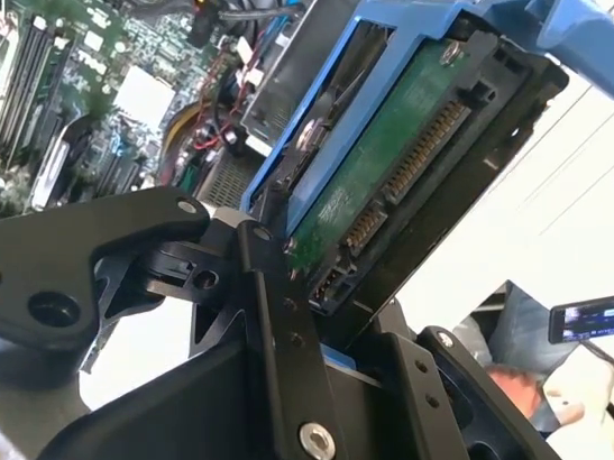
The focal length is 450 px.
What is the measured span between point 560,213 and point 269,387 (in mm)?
557

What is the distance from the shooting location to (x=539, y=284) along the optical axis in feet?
2.43

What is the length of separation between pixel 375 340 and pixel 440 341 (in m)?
0.02

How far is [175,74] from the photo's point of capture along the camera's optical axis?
0.42 meters

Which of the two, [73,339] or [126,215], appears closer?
[73,339]

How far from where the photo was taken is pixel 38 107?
43.4 cm

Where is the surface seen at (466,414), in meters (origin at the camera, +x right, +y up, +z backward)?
(0.038, -0.044, -0.106)

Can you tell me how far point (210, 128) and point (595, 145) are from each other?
0.41 metres

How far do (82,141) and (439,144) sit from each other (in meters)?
0.44

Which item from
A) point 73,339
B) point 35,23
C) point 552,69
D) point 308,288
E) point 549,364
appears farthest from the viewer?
point 549,364

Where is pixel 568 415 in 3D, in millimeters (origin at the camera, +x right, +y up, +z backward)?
(543, -386, -926)

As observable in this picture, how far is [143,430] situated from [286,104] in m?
0.29

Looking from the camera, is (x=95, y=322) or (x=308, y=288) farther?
(x=308, y=288)

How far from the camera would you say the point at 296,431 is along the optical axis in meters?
0.07

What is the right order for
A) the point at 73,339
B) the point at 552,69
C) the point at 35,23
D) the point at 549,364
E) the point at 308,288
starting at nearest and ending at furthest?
the point at 73,339 → the point at 552,69 → the point at 308,288 → the point at 35,23 → the point at 549,364

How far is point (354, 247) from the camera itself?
0.360 ft

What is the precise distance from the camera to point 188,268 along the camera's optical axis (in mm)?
105

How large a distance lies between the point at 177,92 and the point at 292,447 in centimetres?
42.3

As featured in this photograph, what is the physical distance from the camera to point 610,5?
1.343 ft

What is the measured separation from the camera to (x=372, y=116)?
0.12m

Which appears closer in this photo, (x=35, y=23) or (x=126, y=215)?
(x=126, y=215)

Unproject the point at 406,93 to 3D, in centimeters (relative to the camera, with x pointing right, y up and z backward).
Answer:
(2.4, 3.3, -11.1)

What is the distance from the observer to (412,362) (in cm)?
9.9
